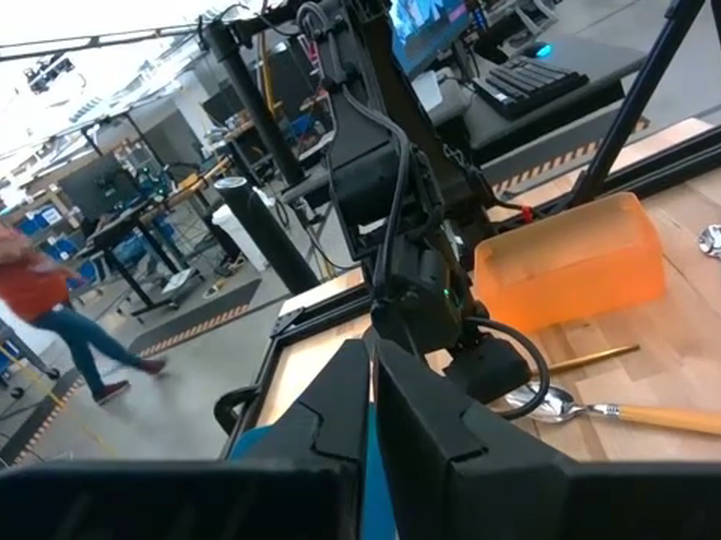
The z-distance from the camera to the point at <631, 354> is 18.2 inches.
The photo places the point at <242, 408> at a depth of 27.2 inches.
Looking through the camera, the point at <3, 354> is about 145.8 inches away.
